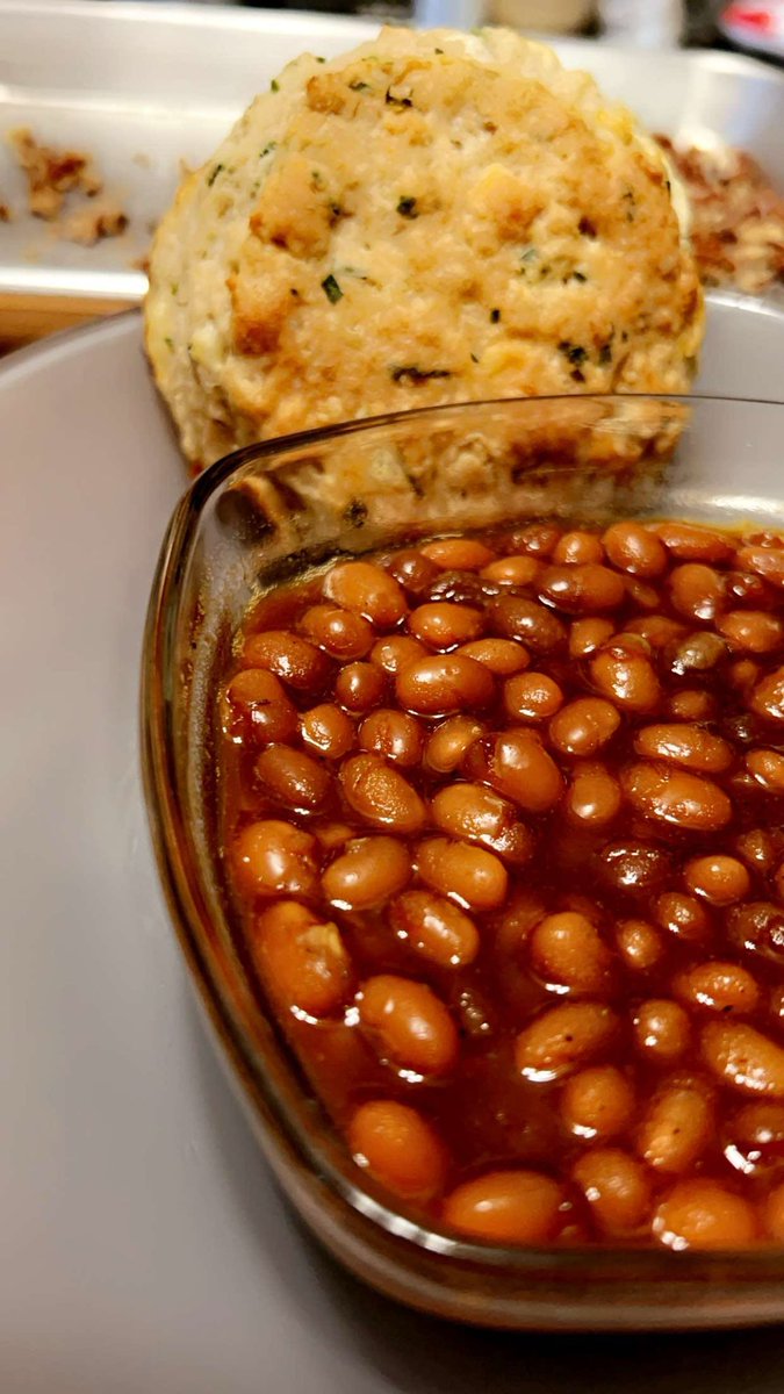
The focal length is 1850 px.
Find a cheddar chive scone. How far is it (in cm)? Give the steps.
Pixel: (417, 245)
Edges: (150, 295), (673, 195)
Size in the image = √((673 - 150)² + (295 - 195)²) = 532 px
Actual size ≈ 7.2 cm
Depth = focal length × actual size / size in the image = 1850 × 7.2 / 532 = 25.0 cm
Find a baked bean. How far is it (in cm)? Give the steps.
Pixel: (506, 1207)
Edges: (444, 1208), (561, 1207)
Size in the image = √((561 - 444)² + (1208 - 1207)²) = 117 px
Actual size ≈ 1.2 cm
Depth = focal length × actual size / size in the image = 1850 × 1.2 / 117 = 19.0 cm
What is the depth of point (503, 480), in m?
0.254
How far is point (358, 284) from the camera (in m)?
0.247
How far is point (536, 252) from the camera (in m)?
0.250
